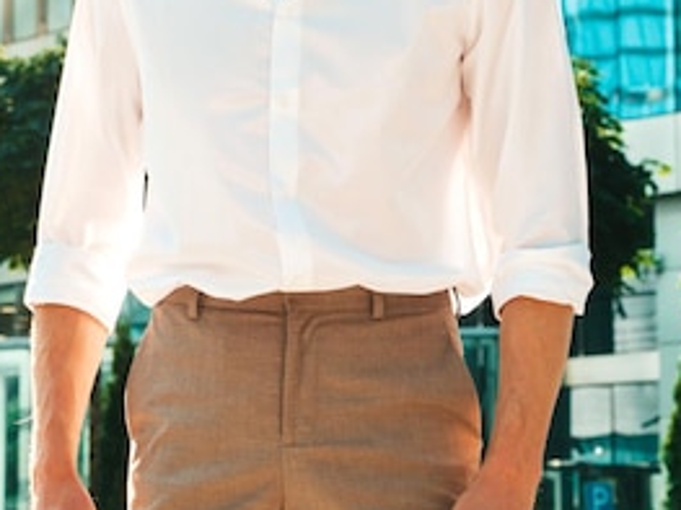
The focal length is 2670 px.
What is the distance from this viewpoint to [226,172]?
120 inches

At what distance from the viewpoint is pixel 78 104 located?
10.6 ft

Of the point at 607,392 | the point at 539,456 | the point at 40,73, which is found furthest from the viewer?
the point at 607,392

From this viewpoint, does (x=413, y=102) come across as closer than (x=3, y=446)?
Yes

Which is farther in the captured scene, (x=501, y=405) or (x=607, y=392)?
(x=607, y=392)

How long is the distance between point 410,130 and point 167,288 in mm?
333

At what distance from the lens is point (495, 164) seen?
3.03m

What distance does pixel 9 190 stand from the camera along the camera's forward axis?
87.7 ft

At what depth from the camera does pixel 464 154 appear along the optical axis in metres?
3.13

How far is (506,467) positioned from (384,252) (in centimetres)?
30

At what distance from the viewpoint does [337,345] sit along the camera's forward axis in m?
2.97

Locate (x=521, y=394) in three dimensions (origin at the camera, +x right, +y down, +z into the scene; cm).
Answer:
(19, 15, 289)

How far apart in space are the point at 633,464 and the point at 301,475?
3104cm

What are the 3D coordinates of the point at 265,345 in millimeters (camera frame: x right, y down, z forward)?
(-83, 100, 2973)

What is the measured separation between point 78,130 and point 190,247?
0.91ft

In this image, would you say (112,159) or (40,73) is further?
(40,73)

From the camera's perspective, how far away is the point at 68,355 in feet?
10.2

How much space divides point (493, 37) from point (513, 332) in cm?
35

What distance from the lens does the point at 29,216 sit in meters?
26.9

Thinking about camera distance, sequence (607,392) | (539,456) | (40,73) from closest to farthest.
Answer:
1. (539,456)
2. (40,73)
3. (607,392)

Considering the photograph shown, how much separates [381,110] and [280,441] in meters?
0.39

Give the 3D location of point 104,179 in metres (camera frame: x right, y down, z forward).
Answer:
(-0.28, -0.09, 3.23)

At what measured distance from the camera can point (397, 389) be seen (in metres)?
2.95
